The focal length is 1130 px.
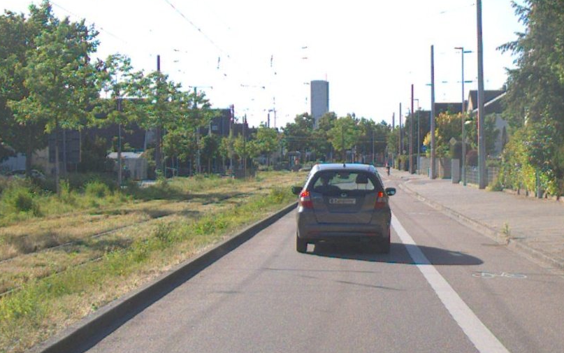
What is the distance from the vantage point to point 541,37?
129ft

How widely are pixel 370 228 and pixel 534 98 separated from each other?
26507 millimetres

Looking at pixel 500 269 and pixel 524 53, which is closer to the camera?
pixel 500 269

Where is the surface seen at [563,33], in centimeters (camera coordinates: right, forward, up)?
(970, 3821, 470)

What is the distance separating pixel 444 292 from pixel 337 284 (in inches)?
56.4

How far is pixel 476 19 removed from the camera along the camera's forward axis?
63.9 meters

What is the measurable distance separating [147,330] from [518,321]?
11.6 ft

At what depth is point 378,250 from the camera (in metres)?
19.6

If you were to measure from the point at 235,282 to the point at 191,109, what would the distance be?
2453 inches

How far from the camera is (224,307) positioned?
11.9 meters

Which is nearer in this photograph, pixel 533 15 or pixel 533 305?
pixel 533 305

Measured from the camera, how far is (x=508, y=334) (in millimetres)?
10004

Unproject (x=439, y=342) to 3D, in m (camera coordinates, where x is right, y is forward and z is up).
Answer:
(1.34, 9.53, -1.35)

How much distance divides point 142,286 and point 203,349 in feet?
11.8

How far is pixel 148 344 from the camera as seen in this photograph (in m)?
9.53

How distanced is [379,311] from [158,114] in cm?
5116

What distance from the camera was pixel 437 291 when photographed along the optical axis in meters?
13.3

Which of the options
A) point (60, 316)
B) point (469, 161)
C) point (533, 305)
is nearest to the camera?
point (60, 316)

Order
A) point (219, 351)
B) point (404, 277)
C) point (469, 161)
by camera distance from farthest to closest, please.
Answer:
point (469, 161) > point (404, 277) > point (219, 351)

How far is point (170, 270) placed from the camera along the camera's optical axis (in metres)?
14.4

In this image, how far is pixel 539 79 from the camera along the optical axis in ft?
139

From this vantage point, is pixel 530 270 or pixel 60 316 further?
pixel 530 270

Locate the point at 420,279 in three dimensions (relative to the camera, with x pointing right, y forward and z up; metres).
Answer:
(1.81, 14.69, -1.29)
